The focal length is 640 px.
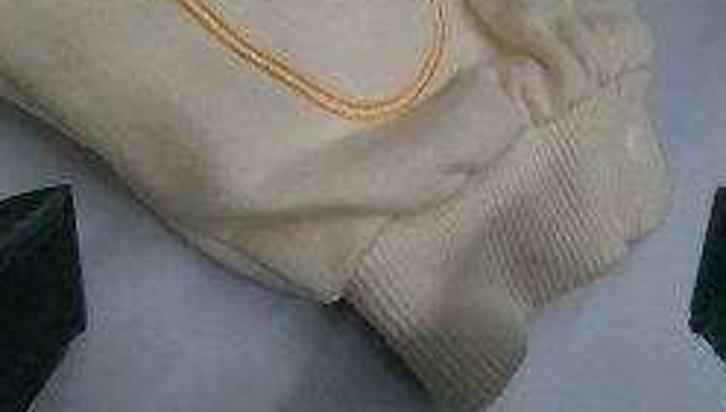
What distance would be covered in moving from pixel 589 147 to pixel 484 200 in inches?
1.00

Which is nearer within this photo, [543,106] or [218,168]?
[218,168]

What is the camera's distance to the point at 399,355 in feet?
0.392

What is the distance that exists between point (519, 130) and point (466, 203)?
18 millimetres

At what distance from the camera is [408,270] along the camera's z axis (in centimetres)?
10.9

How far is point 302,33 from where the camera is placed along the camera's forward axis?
0.108 m

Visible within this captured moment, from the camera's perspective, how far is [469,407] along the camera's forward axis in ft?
0.371

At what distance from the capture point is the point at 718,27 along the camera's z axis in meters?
0.213

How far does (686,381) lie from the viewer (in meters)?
0.150

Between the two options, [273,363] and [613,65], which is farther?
[613,65]

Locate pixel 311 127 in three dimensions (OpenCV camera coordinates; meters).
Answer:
(-0.008, -0.013, 0.103)

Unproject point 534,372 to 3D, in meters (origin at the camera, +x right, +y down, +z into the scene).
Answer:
(0.034, 0.034, 0.133)

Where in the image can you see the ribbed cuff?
(472, 299)

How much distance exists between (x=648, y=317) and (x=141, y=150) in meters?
0.121

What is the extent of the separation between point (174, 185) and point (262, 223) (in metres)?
0.014

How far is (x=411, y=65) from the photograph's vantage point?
0.391 ft

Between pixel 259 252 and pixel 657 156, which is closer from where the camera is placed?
pixel 259 252

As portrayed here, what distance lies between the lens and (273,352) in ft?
0.360
